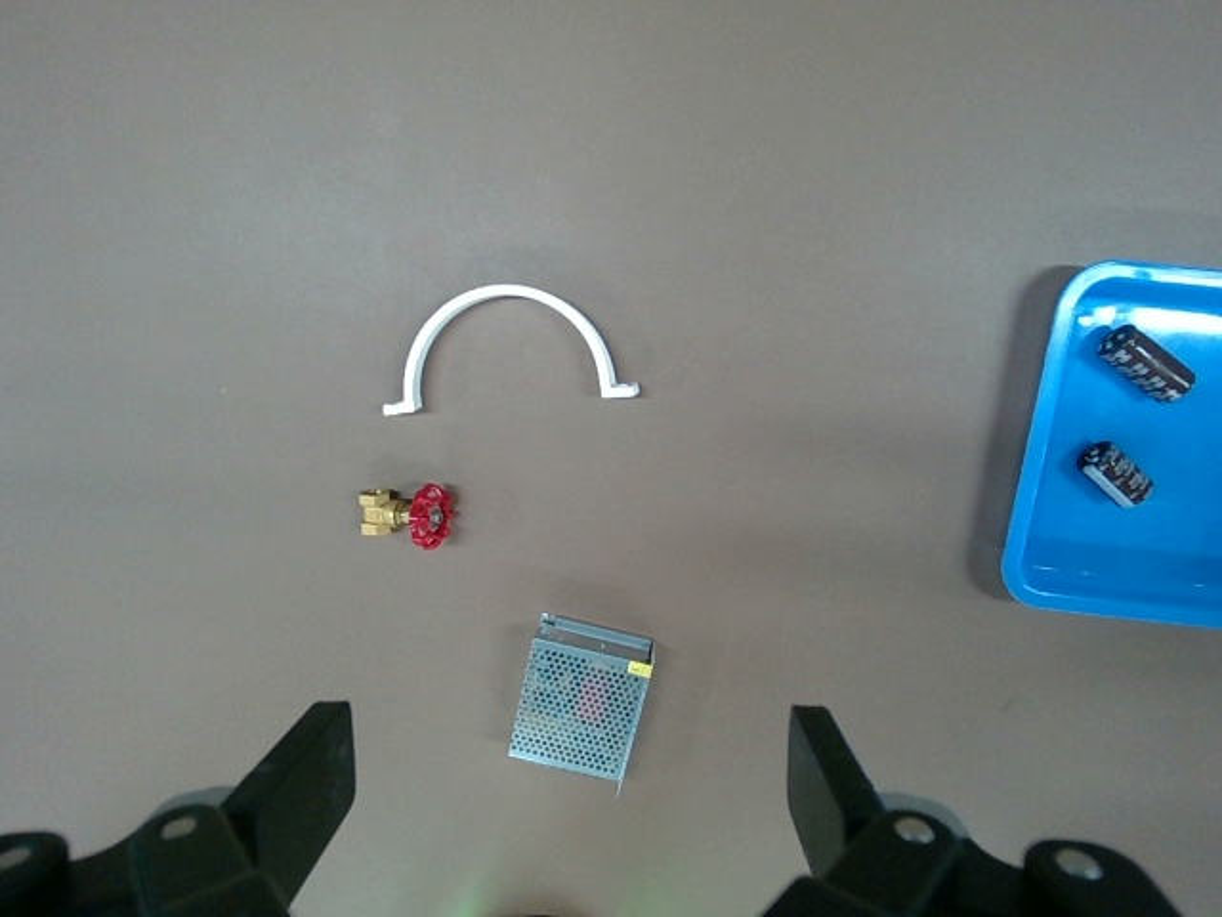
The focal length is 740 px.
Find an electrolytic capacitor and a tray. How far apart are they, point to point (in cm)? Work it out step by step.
Electrolytic capacitor: pixel (1135, 354), depth: about 53.7 cm
Tray: pixel (1089, 554), depth: about 58.9 cm
Gap in the image plane: about 15.3 cm
Depth gap = 58.9 - 53.7 = 5.2 cm
Distance = sqrt(gap in the image plane^2 + depth gap^2) = sqrt(15.3^2 + 5.2^2) = 16.2 cm
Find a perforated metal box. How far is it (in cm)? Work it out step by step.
Pixel: (587, 669)
Edges: (564, 768), (600, 627)
Apparent size = sqrt((600 - 564)^2 + (768 - 627)^2) = 146 px
Physical size: about 12.1 cm
Distance from the camera = focal length * physical size / apparent size = 740 * 12.1 / 146 = 61.3 cm
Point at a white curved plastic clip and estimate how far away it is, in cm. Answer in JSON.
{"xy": [503, 291], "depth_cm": 55.7}
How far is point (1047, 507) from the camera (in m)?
0.583
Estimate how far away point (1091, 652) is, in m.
0.608
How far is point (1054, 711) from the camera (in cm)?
61.8
